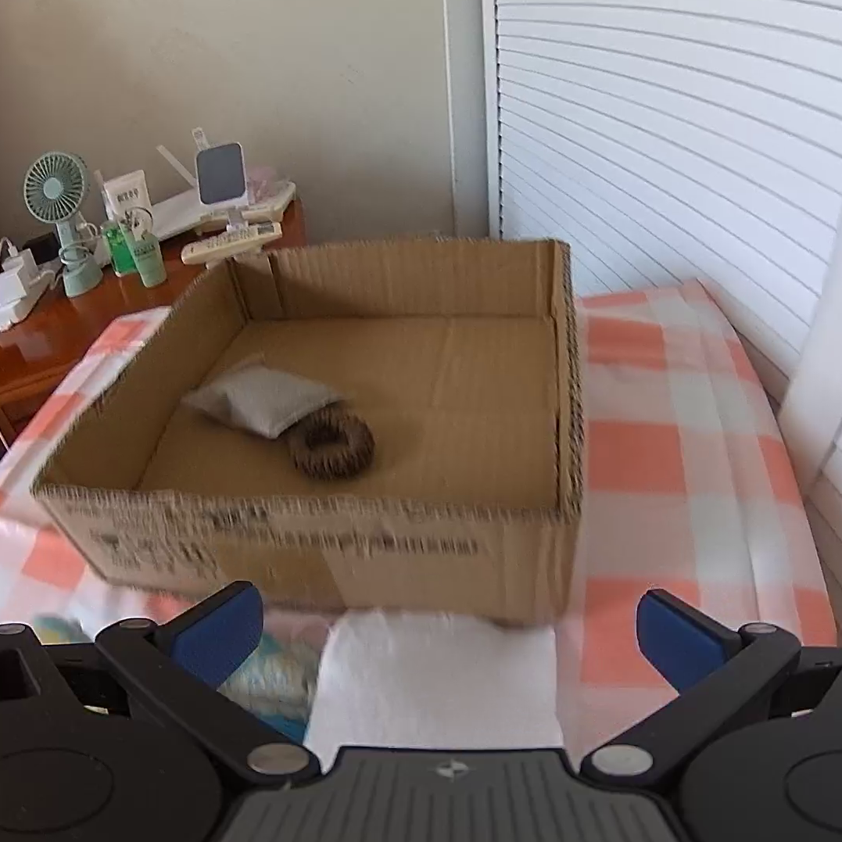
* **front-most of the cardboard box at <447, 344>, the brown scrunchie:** The brown scrunchie.
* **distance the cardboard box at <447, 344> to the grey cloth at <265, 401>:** 137 millimeters.
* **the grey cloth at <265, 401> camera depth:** 315 millimeters.
